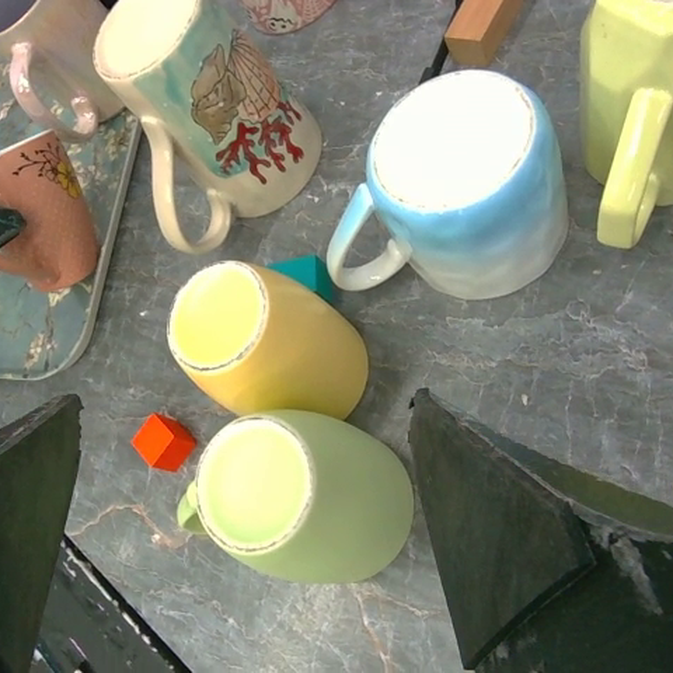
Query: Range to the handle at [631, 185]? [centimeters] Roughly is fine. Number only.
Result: 25
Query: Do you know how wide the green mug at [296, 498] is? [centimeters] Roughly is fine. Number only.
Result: 7
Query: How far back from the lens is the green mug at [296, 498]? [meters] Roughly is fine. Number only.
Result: 0.24
